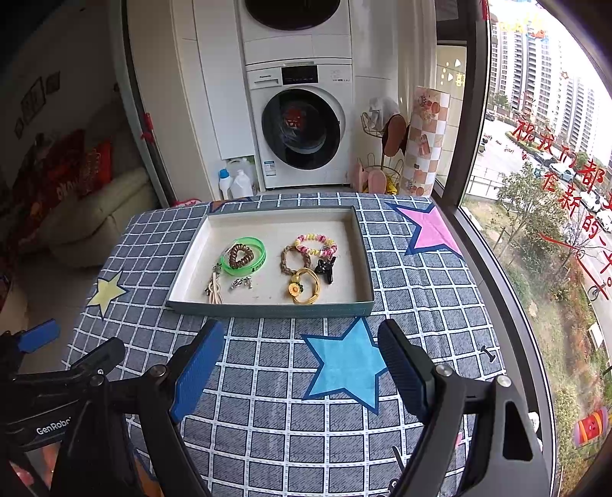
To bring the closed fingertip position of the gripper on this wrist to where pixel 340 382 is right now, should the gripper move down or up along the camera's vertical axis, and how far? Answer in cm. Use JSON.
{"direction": "down", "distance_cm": 10.5}

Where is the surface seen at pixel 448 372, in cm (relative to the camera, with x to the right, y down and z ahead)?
(5.3, 3.9, 6.4)

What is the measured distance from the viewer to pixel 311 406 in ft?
0.752

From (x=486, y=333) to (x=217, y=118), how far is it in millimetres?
1569

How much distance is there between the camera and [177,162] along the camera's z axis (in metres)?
1.052

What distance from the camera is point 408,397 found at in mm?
69

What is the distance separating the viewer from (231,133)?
1280 mm

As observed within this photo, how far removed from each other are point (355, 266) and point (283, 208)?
174mm

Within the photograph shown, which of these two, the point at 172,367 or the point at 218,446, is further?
the point at 218,446

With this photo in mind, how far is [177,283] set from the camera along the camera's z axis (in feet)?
1.082

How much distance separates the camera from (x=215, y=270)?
0.371 m

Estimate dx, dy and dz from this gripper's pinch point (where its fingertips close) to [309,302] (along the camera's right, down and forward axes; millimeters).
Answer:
(13, 19, 189)

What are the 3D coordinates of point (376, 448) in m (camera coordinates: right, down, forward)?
(0.084, 0.203, 0.185)

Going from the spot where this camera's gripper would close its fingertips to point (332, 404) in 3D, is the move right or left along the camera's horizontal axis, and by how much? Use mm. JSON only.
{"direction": "right", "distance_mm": 36}

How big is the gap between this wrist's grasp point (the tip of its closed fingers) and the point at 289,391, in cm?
16.2

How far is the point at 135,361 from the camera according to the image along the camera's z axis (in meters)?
0.267

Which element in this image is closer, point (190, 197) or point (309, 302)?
point (309, 302)

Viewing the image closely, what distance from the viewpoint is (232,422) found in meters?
0.218

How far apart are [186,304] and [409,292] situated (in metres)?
0.321

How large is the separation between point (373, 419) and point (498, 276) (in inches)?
36.55

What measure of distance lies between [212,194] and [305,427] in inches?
51.63

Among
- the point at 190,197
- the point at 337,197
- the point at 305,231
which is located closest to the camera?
the point at 305,231

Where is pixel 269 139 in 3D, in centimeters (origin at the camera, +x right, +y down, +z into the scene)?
(-17.8, -72.7, 127.2)

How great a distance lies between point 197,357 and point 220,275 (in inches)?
11.79

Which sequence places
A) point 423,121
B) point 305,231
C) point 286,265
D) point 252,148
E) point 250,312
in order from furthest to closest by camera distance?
point 252,148
point 423,121
point 305,231
point 286,265
point 250,312

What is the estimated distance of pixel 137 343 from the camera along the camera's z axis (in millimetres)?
289

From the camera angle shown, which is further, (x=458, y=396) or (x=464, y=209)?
(x=464, y=209)
